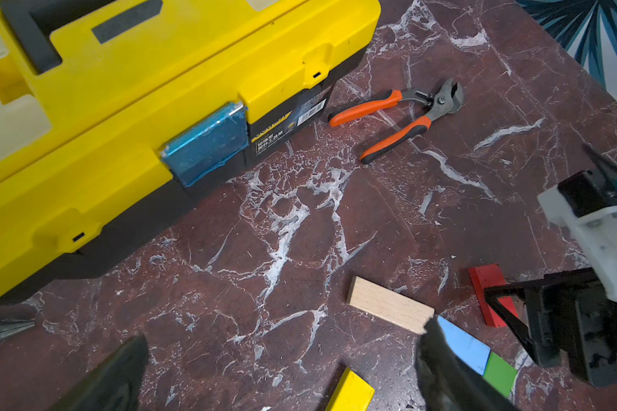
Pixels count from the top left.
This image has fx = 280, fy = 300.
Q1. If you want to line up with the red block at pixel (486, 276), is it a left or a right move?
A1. Going by the photo, right.

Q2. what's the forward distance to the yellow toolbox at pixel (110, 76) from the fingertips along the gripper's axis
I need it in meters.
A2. Approximately 0.116 m.

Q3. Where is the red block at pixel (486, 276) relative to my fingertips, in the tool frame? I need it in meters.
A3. It's 0.236 m right, 0.135 m down and 0.176 m forward.

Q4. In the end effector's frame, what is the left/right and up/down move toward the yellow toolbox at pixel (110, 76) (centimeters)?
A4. You'd move 10.3 cm left and 7.0 cm up.

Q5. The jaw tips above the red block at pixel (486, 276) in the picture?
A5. No.

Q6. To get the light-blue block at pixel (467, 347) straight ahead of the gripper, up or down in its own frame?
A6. You'd move down.

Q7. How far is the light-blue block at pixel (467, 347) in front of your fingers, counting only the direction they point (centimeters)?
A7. About 12.5 cm, forward only.

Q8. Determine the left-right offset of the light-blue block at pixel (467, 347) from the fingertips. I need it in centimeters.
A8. I'd say 19.7 cm right.

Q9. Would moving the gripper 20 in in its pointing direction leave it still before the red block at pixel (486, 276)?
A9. No

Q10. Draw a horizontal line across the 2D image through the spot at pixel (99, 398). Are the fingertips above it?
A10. Yes.

